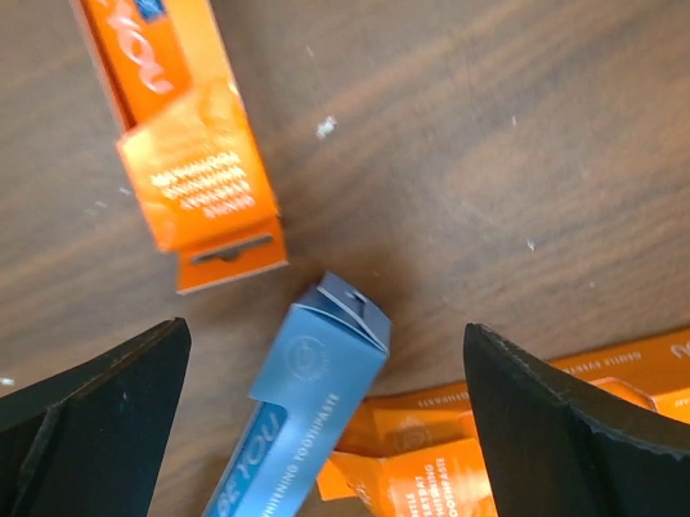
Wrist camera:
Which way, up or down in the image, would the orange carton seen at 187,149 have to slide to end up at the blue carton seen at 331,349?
down
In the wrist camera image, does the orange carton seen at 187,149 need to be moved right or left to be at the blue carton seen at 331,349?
right
